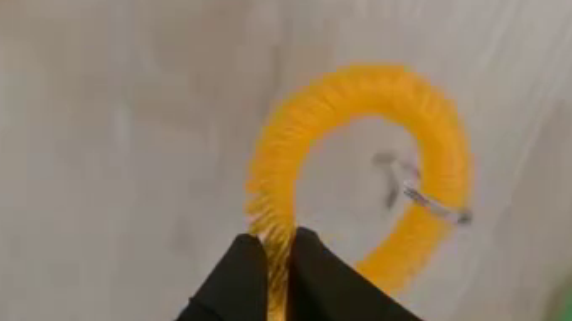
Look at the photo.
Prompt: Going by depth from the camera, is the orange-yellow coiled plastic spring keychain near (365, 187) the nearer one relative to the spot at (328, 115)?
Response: No

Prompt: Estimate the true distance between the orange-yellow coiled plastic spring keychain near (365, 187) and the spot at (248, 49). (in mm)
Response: Estimated: 55 mm.

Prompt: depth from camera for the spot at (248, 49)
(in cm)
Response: 15.8 cm, roughly.

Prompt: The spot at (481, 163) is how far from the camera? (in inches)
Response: Approximately 6.9 in.

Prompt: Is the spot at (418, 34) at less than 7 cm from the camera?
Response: No

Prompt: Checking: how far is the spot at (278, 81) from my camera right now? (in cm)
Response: The camera is 16.1 cm from the spot at (278, 81).

